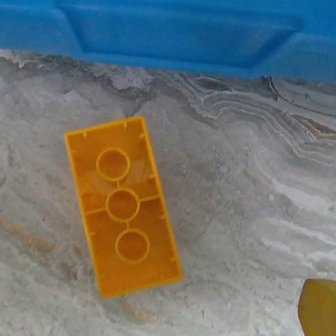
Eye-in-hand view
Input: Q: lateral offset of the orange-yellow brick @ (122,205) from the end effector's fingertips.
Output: Left by 0.1 inches
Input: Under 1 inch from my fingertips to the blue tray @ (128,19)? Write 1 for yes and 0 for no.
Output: 0
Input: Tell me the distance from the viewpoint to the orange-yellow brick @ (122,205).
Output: 5.1 inches
